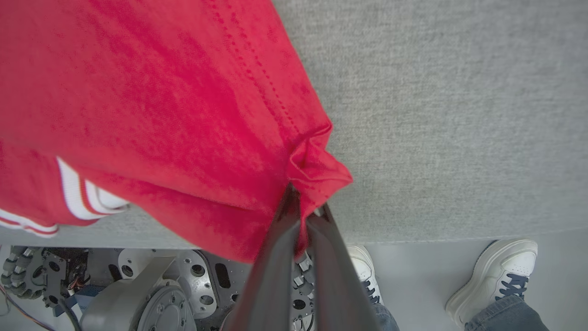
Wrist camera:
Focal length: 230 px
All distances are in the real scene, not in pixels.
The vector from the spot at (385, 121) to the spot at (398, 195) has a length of 1.6 inches.
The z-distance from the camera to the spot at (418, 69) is 3.4 inches.
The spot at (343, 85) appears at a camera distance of 3.5 inches.
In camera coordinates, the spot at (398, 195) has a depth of 4.4 inches.
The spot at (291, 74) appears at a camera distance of 3.5 inches.
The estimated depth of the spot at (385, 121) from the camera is 3.7 inches.
